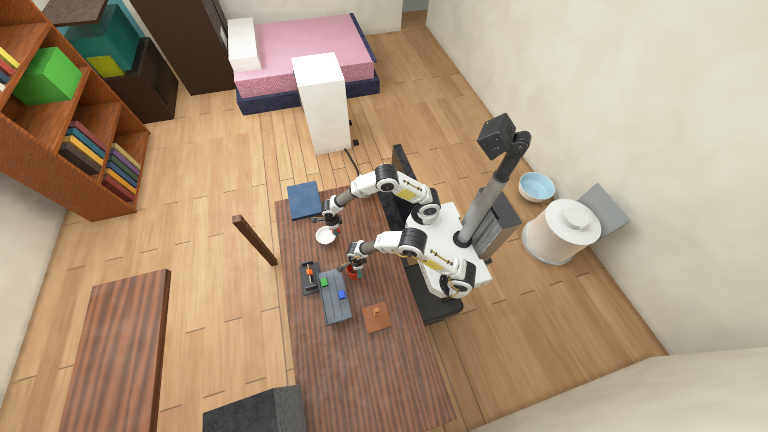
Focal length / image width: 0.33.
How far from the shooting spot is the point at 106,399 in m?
0.606

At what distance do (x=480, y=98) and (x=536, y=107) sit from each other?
37.16 inches

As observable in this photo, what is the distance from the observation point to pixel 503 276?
2.243 metres

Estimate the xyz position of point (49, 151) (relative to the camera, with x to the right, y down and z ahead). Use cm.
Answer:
(-218.1, -42.1, 179.3)

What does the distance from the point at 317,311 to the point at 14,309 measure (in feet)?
7.569

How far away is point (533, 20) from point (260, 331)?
339.2 centimetres

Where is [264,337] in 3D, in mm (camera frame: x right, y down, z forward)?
(-852, 866, 1960)

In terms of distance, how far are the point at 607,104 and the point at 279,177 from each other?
2765 mm

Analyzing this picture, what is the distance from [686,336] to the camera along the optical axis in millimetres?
1845

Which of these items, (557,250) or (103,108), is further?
(103,108)

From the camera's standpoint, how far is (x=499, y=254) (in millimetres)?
2342

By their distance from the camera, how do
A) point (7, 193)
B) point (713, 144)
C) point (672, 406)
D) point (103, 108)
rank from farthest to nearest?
1. point (103, 108)
2. point (7, 193)
3. point (713, 144)
4. point (672, 406)

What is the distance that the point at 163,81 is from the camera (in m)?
3.018

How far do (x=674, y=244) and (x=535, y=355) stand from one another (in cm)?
115.5

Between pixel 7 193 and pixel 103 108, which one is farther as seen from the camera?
pixel 103 108

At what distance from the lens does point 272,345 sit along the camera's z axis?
1935 mm

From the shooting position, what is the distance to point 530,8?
2.412 metres

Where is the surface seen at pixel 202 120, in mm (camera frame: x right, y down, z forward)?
(-2032, -1069, 3079)

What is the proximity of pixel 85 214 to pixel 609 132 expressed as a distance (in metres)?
4.200

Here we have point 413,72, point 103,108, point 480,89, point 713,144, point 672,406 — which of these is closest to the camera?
point 672,406

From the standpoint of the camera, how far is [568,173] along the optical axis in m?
2.436

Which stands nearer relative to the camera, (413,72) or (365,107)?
(365,107)

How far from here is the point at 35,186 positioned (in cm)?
196.5
